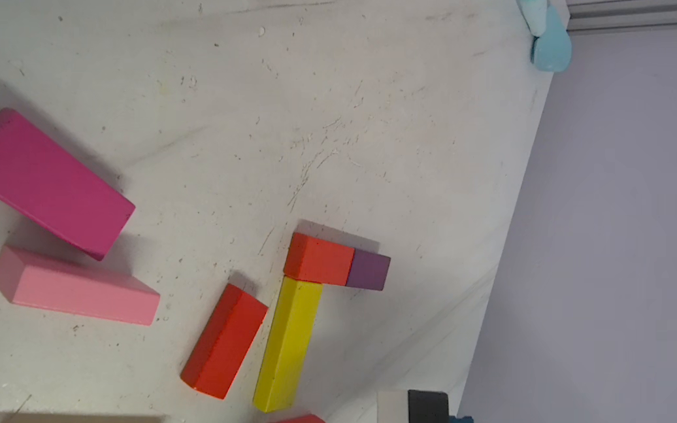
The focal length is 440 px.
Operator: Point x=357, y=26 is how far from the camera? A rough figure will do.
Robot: roughly 13 in
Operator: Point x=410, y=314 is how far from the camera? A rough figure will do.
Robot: roughly 19 in
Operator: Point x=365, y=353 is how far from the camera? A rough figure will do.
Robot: roughly 16 in
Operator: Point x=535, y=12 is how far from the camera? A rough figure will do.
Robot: roughly 21 in
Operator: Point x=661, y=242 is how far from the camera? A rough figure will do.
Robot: roughly 25 in
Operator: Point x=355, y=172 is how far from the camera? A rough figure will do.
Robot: roughly 14 in
